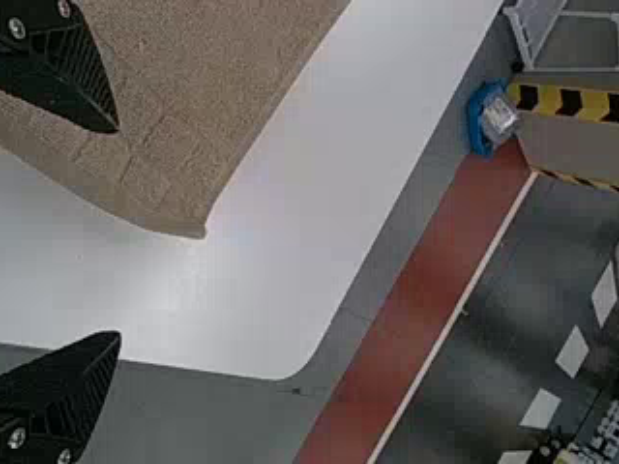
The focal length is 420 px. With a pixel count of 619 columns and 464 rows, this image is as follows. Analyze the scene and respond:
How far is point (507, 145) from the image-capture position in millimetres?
2434

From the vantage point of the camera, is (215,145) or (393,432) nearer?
(215,145)

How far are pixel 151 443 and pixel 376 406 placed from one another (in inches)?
57.57

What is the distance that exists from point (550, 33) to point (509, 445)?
5322 millimetres

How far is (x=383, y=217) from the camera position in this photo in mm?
428

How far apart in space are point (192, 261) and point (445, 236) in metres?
2.180

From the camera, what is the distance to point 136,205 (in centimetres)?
24.0

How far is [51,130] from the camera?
0.671ft

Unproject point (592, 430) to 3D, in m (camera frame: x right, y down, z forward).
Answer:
(7.264, 5.103, 11.222)

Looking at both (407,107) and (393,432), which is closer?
(407,107)

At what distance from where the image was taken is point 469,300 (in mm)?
2884

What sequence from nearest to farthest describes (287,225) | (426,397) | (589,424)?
(287,225), (426,397), (589,424)

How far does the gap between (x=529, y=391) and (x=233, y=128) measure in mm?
6014

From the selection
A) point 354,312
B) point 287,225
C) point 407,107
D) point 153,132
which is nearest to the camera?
point 153,132

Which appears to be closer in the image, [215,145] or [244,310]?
[215,145]

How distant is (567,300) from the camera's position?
4866 millimetres

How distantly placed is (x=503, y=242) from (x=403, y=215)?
4.326ft

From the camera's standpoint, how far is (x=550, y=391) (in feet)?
20.105

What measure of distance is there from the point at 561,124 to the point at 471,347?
1.798 meters

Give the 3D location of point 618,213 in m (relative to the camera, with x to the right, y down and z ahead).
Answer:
(3.511, -0.211, 4.986)

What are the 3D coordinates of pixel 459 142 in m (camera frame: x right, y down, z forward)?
(0.715, -0.432, 2.056)

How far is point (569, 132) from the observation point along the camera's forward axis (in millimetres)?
2127

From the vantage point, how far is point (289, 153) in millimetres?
322
